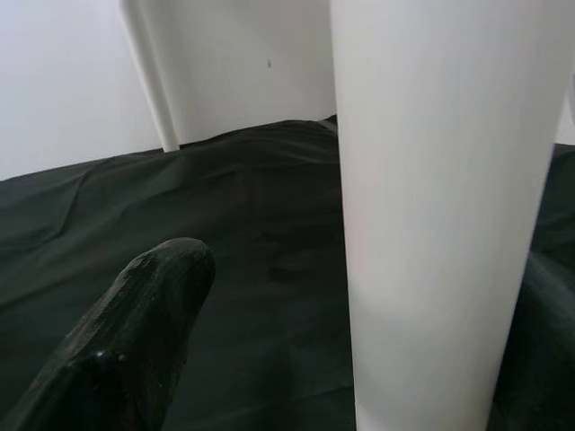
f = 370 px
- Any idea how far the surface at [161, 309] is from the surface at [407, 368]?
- 4.8 centimetres
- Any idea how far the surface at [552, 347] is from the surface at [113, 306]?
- 7.6 centimetres
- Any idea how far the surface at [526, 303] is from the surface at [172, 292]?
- 6.8 centimetres
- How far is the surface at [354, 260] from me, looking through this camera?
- 7.1 centimetres
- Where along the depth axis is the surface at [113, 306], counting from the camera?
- 6.3 centimetres
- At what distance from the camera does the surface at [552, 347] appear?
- 6.2 centimetres
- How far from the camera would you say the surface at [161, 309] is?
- 6.8 centimetres
